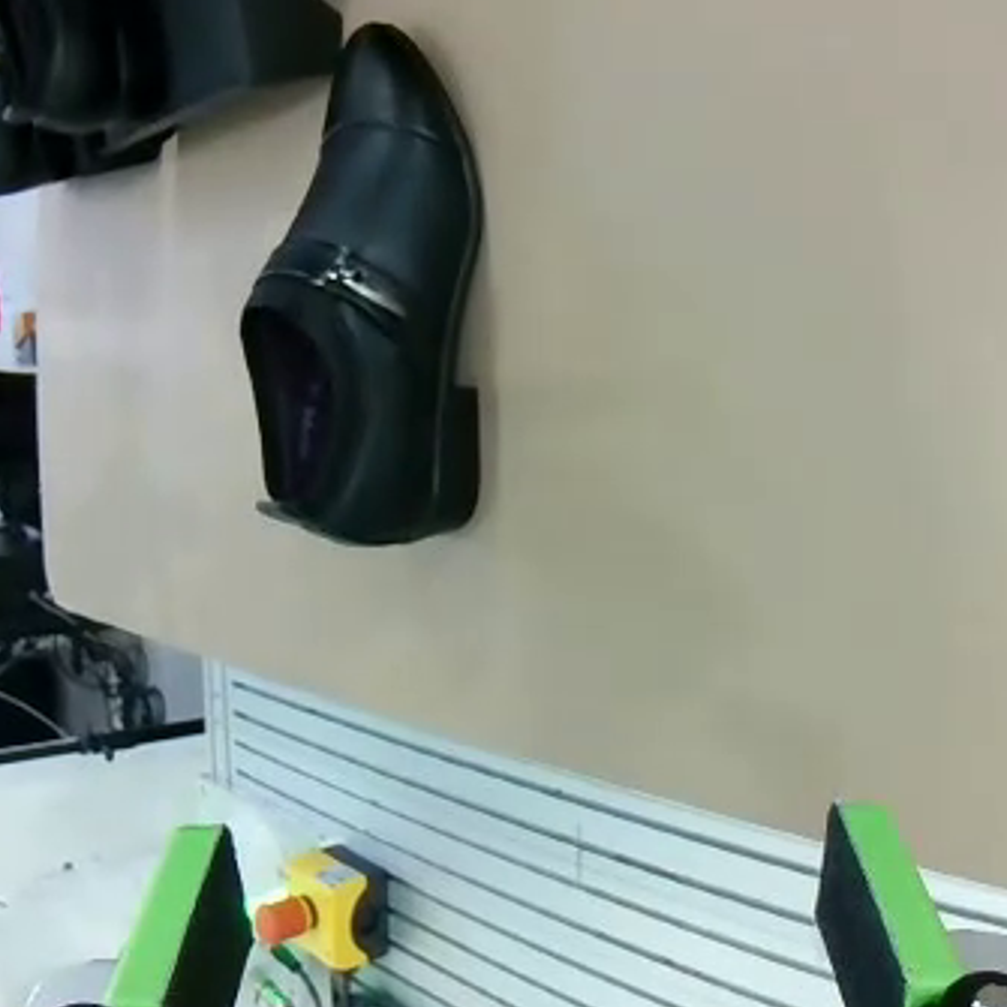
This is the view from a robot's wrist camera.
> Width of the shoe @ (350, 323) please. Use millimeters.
102
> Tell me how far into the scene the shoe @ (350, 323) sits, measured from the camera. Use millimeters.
487
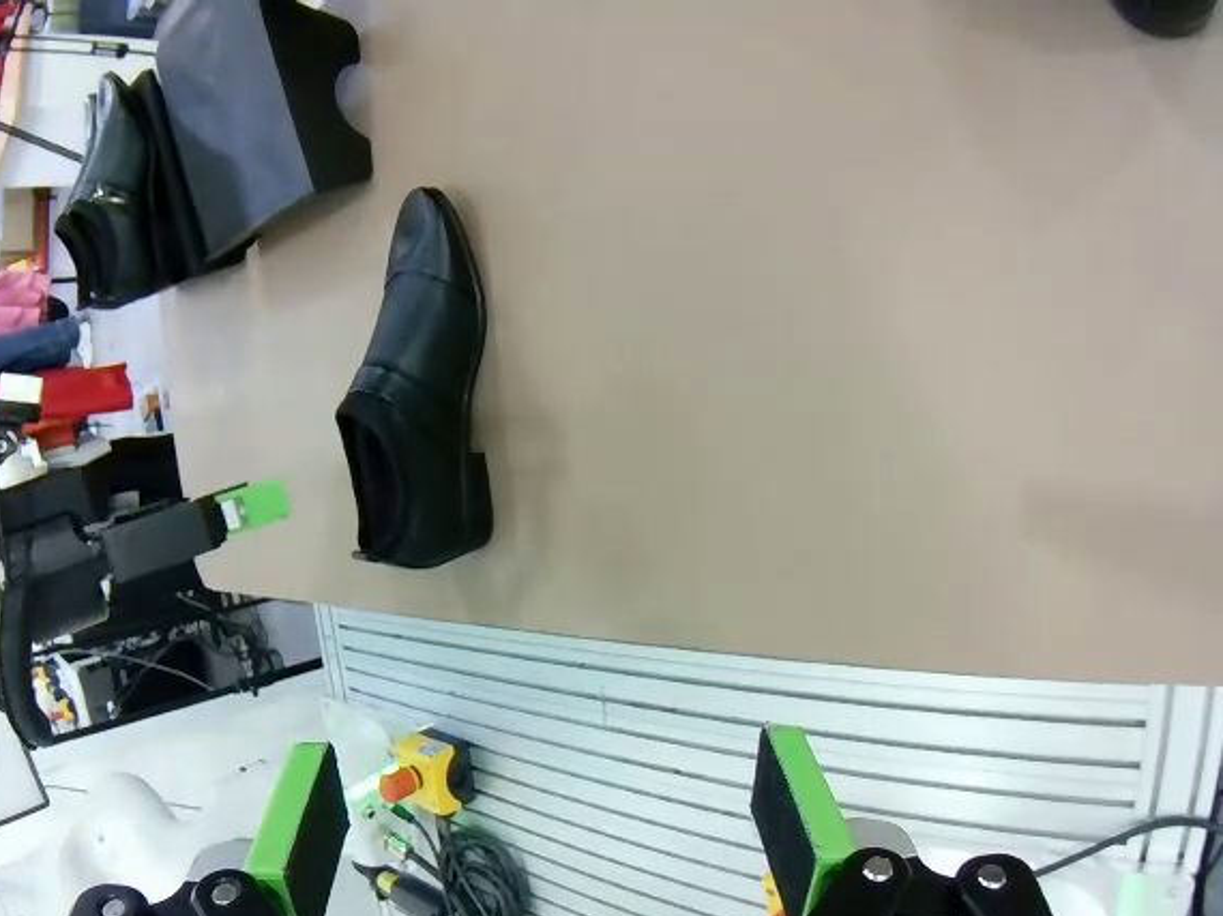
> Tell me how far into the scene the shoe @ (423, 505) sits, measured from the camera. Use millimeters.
517
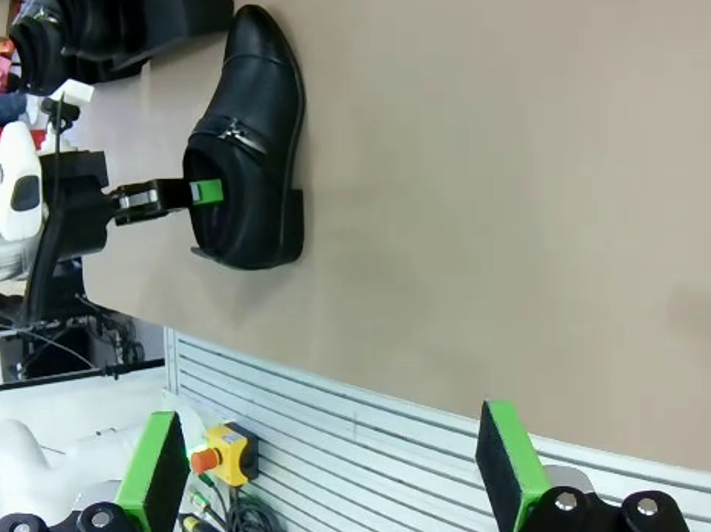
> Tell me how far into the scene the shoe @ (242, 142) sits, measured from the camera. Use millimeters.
490
